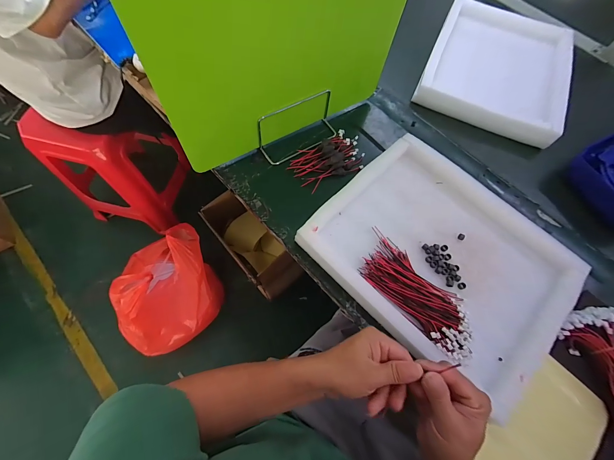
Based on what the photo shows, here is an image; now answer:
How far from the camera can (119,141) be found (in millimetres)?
870

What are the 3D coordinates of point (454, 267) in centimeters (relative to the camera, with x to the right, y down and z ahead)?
(22.5, 5.7, 43.8)

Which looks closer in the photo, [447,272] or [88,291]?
[447,272]

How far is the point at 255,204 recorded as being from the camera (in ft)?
1.617

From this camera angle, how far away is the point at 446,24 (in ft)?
2.150

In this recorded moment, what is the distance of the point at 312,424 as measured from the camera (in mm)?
448

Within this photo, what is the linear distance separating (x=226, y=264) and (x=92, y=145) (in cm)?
56.3

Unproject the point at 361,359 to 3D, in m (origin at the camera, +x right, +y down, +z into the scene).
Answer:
(0.057, 0.136, 0.300)

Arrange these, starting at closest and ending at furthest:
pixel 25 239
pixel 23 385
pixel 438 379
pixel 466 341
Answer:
pixel 438 379 < pixel 466 341 < pixel 23 385 < pixel 25 239

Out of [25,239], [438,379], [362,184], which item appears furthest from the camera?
[25,239]

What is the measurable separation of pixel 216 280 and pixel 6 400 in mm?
767

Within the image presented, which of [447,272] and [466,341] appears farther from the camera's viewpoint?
[447,272]

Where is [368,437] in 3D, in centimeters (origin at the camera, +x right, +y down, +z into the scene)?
(9.8, 33.2, 45.8)

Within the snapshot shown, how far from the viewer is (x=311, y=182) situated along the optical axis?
0.510 m

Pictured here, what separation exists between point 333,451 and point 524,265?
0.388m

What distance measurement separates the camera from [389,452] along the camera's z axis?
1.491 feet

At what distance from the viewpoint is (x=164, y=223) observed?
113.4 cm

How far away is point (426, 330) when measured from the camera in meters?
0.381

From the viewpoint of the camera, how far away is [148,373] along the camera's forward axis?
1.007 metres

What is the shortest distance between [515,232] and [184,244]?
2.896 feet

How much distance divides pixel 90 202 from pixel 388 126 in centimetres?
115.1

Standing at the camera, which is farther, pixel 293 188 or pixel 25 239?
pixel 25 239

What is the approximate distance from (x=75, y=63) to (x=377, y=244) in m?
0.822
